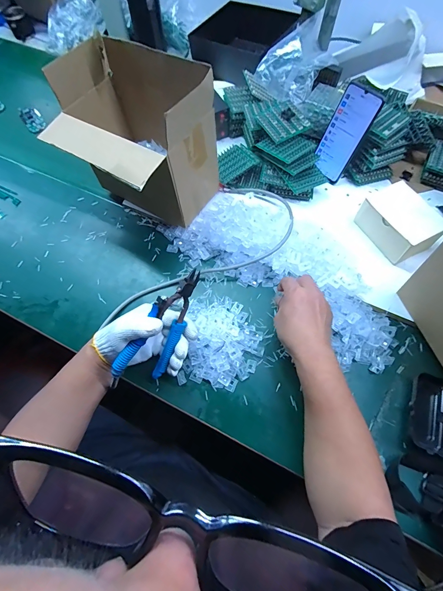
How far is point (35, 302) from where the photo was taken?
0.549 meters

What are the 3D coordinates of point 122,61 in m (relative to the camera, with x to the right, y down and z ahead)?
(-0.168, -0.400, 0.512)

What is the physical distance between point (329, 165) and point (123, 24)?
0.661m

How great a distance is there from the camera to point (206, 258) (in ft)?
1.887

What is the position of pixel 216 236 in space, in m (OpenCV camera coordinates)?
(-0.010, -0.111, 0.563)

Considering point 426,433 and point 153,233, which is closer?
point 426,433

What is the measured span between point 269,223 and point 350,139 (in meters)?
0.232

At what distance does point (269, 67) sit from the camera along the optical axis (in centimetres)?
58.7

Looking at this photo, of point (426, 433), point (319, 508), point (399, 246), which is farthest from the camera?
point (399, 246)

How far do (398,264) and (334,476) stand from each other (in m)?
0.382

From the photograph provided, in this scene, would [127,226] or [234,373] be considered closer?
[234,373]

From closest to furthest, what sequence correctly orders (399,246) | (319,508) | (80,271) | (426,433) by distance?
(319,508), (426,433), (399,246), (80,271)

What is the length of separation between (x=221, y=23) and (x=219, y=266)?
0.729 metres

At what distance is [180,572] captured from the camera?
0.294ft

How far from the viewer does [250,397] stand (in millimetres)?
478

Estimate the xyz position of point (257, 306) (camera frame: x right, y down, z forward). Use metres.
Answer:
(0.065, 0.020, 0.540)

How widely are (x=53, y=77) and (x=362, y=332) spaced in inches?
24.83

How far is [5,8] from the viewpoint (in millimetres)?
950

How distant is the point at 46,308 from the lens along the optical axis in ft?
1.780

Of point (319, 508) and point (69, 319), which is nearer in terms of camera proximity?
point (319, 508)

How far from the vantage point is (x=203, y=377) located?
481 mm

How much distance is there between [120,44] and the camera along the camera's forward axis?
481 mm

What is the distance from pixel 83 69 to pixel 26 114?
0.391 meters
